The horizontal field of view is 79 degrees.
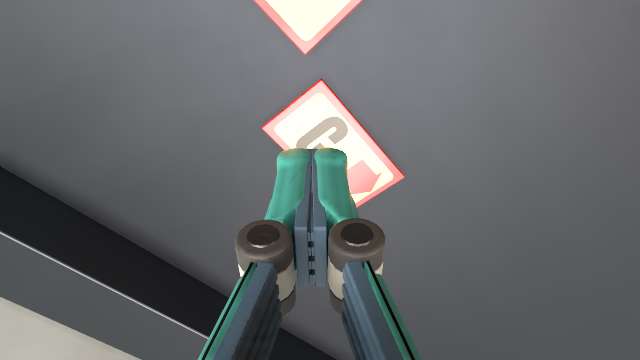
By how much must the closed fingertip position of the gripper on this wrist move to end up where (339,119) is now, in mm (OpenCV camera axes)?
(16, -48, 132)

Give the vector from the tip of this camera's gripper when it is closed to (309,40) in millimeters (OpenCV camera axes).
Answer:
(-4, -92, 102)

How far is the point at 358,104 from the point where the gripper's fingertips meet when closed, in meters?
0.145

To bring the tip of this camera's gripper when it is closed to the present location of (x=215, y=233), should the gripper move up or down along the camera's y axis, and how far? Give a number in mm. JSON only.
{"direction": "down", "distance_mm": 40}

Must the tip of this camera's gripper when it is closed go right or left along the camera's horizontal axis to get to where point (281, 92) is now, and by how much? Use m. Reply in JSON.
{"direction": "left", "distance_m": 0.023}

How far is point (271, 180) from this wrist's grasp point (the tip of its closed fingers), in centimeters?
16.9

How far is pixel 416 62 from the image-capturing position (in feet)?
0.822

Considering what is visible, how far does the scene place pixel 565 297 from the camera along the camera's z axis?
381 millimetres

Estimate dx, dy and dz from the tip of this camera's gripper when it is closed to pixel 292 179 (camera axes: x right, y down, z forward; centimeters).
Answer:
(-0.6, -0.6, -1.4)

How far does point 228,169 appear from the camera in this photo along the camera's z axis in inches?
11.63

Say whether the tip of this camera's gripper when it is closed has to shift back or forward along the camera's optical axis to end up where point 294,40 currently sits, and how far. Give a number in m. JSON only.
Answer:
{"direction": "forward", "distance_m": 0.102}

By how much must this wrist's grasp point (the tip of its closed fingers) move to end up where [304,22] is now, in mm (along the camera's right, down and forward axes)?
(-7, -100, 96)

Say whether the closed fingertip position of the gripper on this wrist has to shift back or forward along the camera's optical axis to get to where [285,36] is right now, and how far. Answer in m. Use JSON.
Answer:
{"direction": "forward", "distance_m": 0.105}

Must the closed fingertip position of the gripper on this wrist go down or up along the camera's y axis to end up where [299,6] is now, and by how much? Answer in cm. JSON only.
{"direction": "up", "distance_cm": 10.8}

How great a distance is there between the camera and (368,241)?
0.098m

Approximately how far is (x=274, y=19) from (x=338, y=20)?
38 millimetres

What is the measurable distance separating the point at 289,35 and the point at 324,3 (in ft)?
0.091

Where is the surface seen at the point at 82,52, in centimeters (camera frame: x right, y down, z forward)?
(-15.0, -8.1, 24.6)

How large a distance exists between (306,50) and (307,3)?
0.027 meters

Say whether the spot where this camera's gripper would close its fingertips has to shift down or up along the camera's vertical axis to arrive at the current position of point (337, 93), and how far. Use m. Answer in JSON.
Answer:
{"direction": "up", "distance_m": 0.064}
